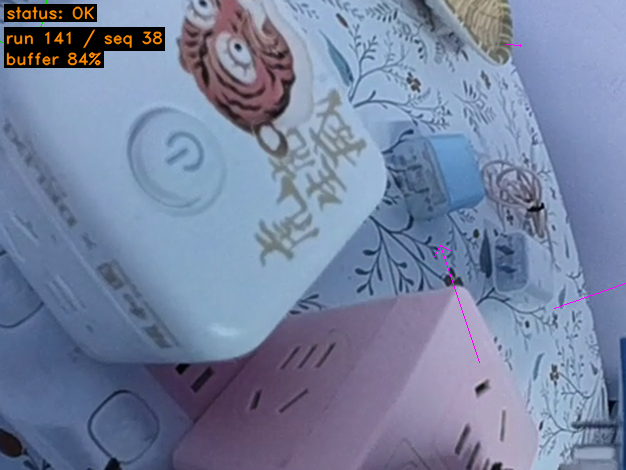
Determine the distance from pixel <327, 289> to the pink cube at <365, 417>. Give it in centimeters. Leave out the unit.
11.8

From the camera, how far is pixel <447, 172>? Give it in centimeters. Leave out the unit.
23.6

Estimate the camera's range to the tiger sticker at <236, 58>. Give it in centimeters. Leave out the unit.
7.2

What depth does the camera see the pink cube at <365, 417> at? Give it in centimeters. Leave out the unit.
8.2

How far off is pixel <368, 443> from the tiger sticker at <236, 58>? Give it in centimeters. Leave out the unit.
6.6

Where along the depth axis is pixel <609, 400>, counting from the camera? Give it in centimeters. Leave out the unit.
50.8

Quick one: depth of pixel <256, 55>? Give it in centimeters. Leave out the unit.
7.6

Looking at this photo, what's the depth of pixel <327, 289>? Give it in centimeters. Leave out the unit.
20.0

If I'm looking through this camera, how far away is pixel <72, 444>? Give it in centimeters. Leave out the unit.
9.3

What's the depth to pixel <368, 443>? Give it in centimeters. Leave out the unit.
7.6

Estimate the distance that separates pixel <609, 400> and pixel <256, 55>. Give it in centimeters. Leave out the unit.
62.2

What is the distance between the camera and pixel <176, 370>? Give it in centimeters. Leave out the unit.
11.5

